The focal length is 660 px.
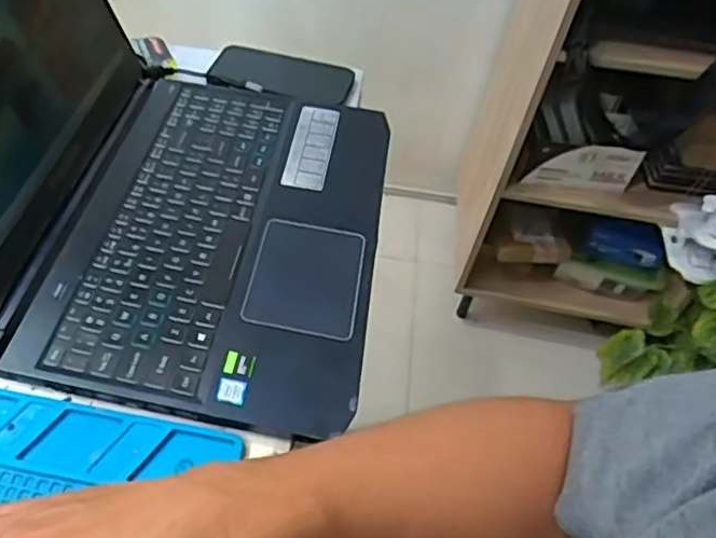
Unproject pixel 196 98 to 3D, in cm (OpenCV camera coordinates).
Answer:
(-16.3, -17.2, 64.5)

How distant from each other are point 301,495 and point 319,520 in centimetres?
1.4

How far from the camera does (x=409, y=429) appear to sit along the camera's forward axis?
36.6 centimetres

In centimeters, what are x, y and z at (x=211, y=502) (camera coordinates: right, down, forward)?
(-6.7, 10.7, 29.5)

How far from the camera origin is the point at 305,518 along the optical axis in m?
0.31

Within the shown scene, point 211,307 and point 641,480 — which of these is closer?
point 641,480

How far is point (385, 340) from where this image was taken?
5.015 feet

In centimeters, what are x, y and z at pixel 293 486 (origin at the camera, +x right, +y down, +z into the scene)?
(-3.2, 10.5, 31.9)

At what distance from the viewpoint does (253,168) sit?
58.4 cm

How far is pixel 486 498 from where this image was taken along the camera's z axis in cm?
35.1

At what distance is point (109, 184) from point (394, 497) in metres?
0.36

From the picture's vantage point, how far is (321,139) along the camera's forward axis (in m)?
0.62

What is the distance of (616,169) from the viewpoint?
1.20 m

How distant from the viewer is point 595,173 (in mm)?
1193

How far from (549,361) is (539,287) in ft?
0.62

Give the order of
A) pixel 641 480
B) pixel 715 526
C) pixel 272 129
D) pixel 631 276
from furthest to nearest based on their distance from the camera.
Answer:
pixel 631 276 → pixel 272 129 → pixel 641 480 → pixel 715 526

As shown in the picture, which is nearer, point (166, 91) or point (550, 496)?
point (550, 496)

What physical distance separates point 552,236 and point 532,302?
149 mm

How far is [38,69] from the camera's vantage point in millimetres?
499

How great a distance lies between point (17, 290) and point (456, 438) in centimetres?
31.3

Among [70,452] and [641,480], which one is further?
[70,452]

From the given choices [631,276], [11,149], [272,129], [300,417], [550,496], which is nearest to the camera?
[550,496]

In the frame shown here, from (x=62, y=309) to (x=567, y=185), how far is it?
3.170ft
